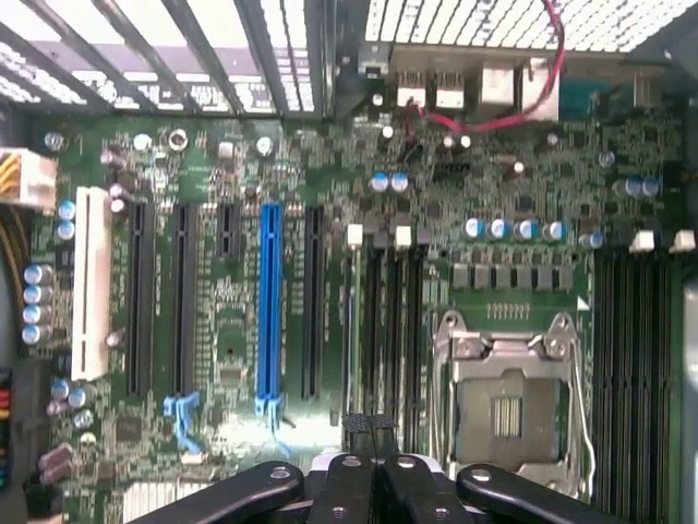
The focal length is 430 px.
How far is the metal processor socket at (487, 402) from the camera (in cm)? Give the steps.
Actual span ≈ 7.5 cm
Endpoints: (430, 401), (584, 404)
Span in pixels = sqrt((584 - 430)^2 + (404 - 401)^2) = 154 px
Depth = focal length * actual span / span in pixels = 430 * 7.5 / 154 = 20.9 cm
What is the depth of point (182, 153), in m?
0.207
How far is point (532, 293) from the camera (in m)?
0.213
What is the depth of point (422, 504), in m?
0.080
